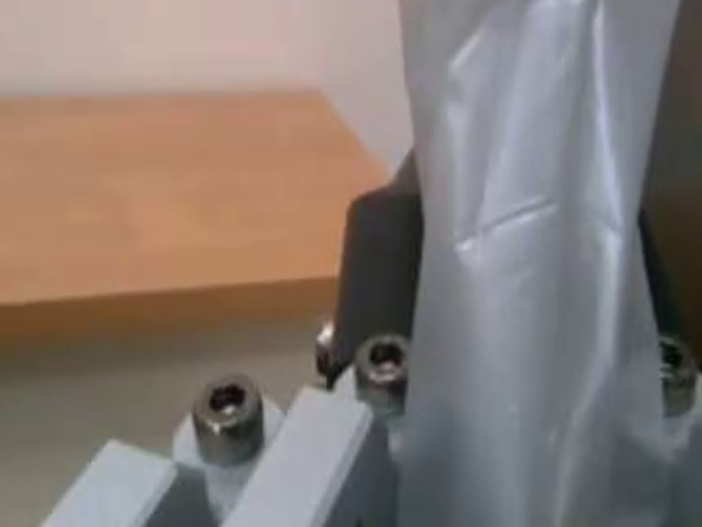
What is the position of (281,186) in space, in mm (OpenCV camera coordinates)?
(-36, -31, 424)

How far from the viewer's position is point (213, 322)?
32.3cm

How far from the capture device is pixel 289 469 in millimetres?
87

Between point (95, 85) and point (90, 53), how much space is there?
0.019 meters

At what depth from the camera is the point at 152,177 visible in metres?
0.438

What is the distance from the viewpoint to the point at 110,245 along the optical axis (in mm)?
352

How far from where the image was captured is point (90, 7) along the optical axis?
24.05 inches

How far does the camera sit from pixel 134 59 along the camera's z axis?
0.626 m

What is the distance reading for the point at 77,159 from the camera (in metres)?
0.468

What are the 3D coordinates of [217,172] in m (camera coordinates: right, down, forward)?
(-0.073, -0.039, 0.446)

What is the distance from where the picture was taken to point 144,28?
2.042ft

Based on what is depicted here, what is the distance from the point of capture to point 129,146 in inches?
19.32

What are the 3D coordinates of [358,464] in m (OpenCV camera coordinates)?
(0.001, 0.016, 0.090)
